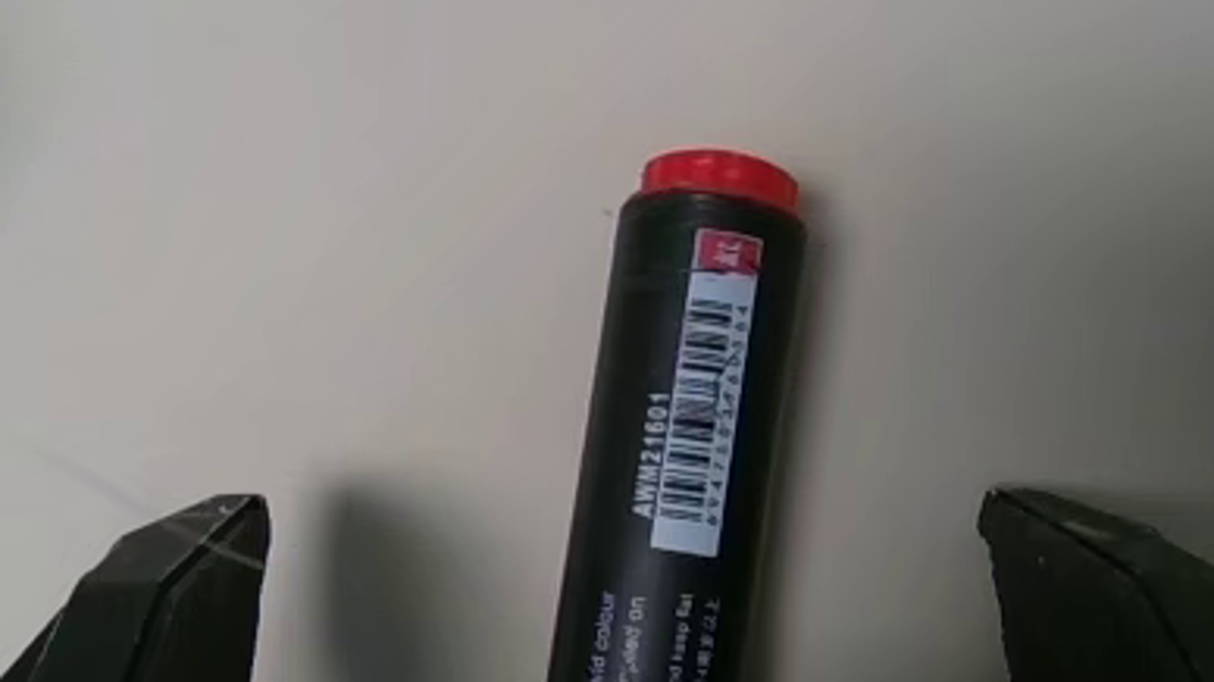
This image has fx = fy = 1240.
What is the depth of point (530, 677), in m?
0.126
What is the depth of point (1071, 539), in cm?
10.3
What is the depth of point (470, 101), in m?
0.134
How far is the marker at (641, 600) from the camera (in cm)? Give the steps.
Actual span ≈ 1.8 cm
Edge pixels: (562, 588), (754, 618)
Span in the image = √((754 - 562)² + (618 - 588)²) = 194 px
Distance = focal length × actual span / span in the image = 1240 × 1.8 / 194 = 11.5 cm
